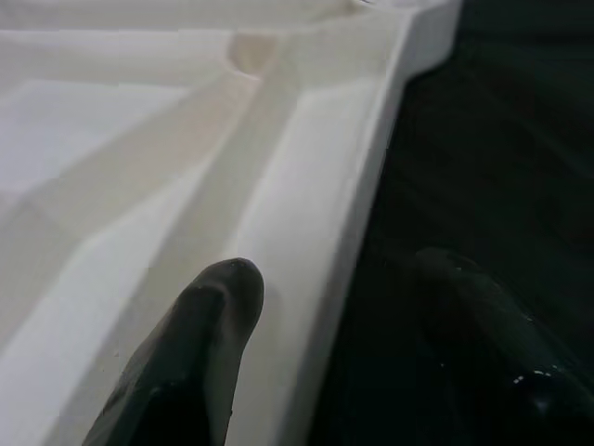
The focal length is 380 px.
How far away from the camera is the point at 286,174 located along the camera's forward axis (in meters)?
0.16

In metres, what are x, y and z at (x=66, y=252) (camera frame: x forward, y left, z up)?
(0.156, 0.099, -0.012)

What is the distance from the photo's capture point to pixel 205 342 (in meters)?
0.06

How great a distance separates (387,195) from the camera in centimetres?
14.6

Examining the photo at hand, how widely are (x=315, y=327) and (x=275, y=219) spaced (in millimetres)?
53

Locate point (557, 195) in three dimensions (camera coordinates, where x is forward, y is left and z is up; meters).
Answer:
(0.138, -0.094, 0.010)

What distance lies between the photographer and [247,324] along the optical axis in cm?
8.5

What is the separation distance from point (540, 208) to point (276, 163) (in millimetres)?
105

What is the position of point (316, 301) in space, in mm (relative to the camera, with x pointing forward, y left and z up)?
(109, -4, -23)

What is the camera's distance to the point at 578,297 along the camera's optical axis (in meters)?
0.11

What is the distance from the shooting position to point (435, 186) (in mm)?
144

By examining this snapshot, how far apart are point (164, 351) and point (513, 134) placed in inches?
6.33

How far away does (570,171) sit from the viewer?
0.14 meters

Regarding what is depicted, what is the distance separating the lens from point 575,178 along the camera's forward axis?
14.1 cm

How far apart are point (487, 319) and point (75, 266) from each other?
15.4 cm

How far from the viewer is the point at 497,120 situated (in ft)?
0.54

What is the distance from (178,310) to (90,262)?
0.11 metres

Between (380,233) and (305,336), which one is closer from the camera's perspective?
(305,336)

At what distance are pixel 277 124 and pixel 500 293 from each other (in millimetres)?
126

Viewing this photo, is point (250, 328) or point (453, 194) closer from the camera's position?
point (250, 328)

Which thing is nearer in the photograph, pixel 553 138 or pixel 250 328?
pixel 250 328
